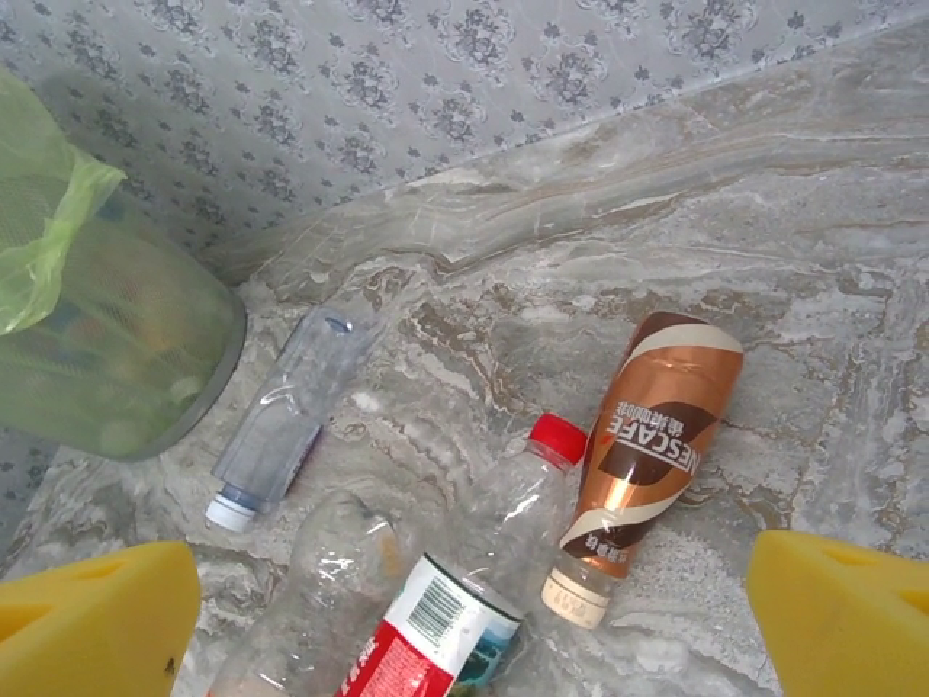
<question>If a robot asked for the item further right, in the camera's view, chose wrongly, which did it take, the crushed label-less bottle @ (328, 590) or the brown-labelled bottle @ (651, 436)?</question>
<answer>the crushed label-less bottle</answer>
<question>To drag the brown-labelled bottle @ (651, 436) away from the crushed label-less bottle @ (328, 590), should I pull it rightward in the picture?</question>
<answer>yes</answer>
<question>Scanning the photo from top to bottom, which of the brown-labelled bottle @ (651, 436) or the crushed label-less bottle @ (328, 590) would you reach last?</question>
<answer>the crushed label-less bottle</answer>
